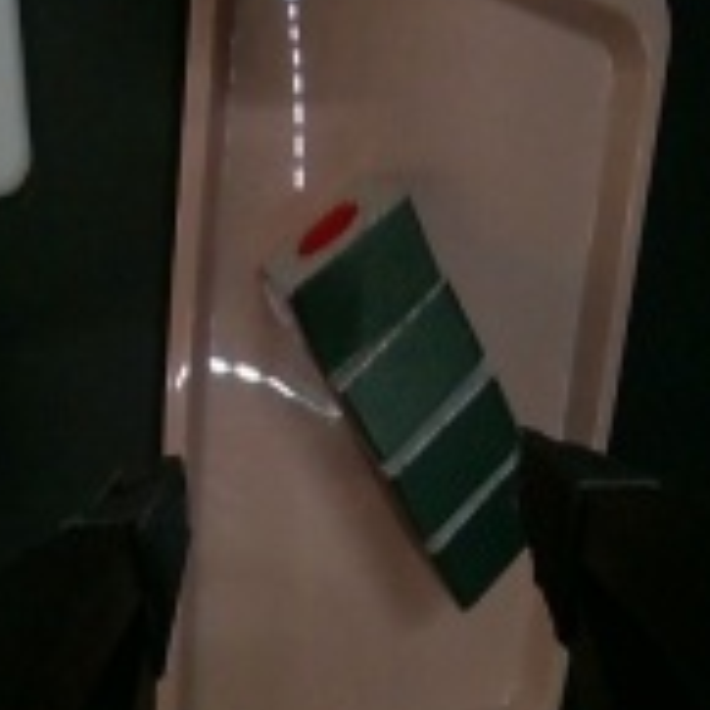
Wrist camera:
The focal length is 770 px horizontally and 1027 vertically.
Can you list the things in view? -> I can see a pinkish tray, a green and white segmented object with a red mark on its end, two dark gripper fingers, and part of a white object at the left edge.
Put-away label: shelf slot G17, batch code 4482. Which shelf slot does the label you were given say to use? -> The label says to use shelf slot G17.
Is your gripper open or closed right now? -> It is open.
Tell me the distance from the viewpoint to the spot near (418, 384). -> 225 millimeters.
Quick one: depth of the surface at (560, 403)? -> 276 millimeters.
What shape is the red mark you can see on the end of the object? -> The red mark is oval.
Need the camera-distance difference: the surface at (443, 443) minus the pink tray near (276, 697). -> -35 millimeters.
